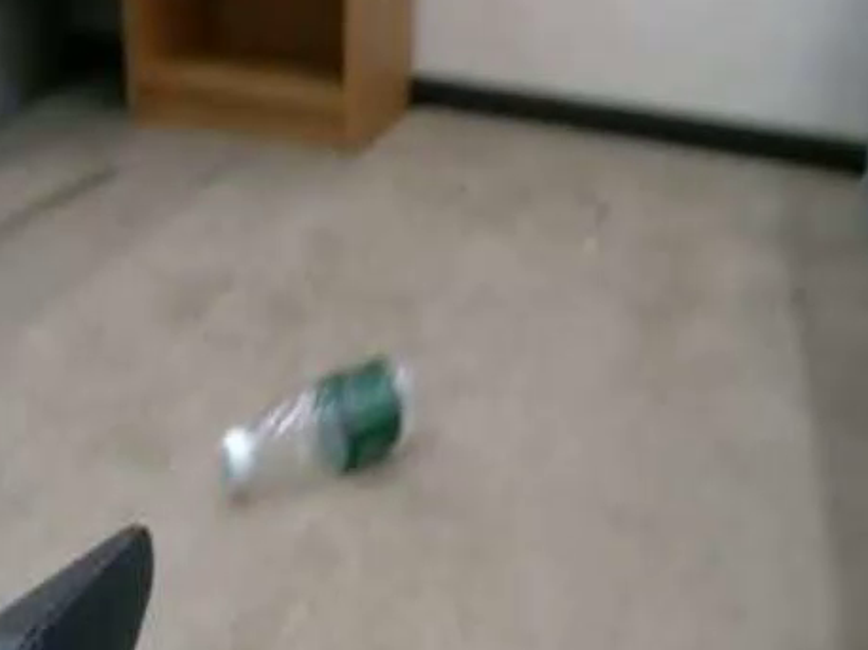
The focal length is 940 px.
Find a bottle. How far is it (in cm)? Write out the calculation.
Location: (349, 419)
Endpoints: (222, 465), (411, 399)
Size in the image = √((411 − 222)² + (465 − 399)²) = 200 px
True size ≈ 15.8 cm
Distance = focal length × true size / size in the image = 940 × 15.8 / 200 = 74.3 cm
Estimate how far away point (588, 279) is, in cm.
114.7
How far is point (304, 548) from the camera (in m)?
0.690
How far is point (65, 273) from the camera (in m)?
1.051
